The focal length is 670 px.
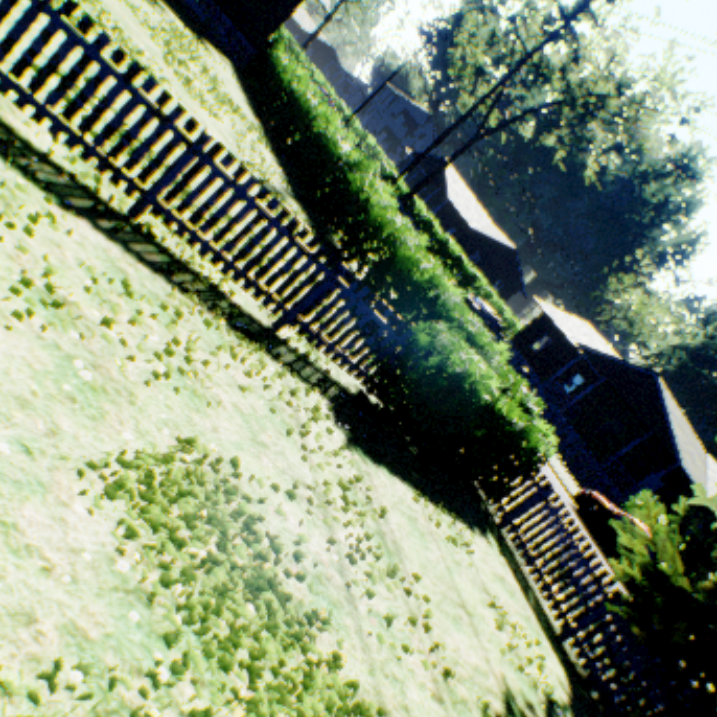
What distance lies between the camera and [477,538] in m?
11.0

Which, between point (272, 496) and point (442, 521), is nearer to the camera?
point (272, 496)

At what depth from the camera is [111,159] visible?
7958 mm

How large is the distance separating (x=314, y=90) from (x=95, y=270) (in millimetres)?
23578

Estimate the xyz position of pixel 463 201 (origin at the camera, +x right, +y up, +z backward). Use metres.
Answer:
(10.61, 15.30, -68.91)

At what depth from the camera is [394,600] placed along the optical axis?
6810 mm

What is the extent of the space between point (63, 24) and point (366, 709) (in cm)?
704

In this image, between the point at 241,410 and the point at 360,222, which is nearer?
the point at 241,410

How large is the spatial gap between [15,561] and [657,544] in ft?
27.2

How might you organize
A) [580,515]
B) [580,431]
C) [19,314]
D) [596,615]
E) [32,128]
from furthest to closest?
[580,431]
[580,515]
[596,615]
[32,128]
[19,314]

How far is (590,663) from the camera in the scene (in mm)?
10402

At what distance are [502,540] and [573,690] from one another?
320 centimetres

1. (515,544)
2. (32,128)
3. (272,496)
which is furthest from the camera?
(515,544)

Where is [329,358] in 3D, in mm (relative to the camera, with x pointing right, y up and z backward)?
(-455, -53, -10951)

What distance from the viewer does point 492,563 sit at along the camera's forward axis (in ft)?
35.2

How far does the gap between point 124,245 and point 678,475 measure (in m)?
40.1

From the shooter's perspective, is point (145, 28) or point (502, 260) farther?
point (502, 260)

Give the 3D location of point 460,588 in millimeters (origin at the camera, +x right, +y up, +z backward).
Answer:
(1394, -3120, -8699)

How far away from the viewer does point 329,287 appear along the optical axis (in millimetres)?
9653

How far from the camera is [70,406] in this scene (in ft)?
15.8

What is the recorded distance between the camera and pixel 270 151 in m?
22.3

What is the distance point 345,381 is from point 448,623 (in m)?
4.62

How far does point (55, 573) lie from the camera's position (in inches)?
143
